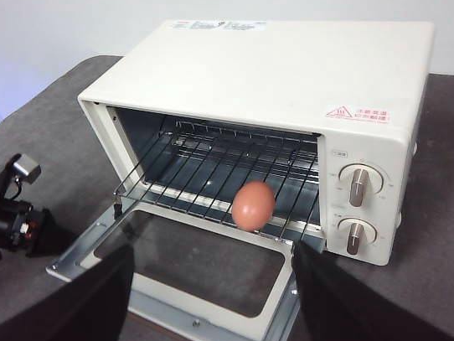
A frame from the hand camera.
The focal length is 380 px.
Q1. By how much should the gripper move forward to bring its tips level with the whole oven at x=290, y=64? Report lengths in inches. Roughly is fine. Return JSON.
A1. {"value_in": 12}

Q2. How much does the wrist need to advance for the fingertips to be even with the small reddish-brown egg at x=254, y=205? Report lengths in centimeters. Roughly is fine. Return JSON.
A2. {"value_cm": 26}

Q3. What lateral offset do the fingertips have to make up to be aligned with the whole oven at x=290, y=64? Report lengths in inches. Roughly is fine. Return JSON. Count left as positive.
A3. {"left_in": -3}

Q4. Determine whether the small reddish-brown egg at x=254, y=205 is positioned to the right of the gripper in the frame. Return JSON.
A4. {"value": true}

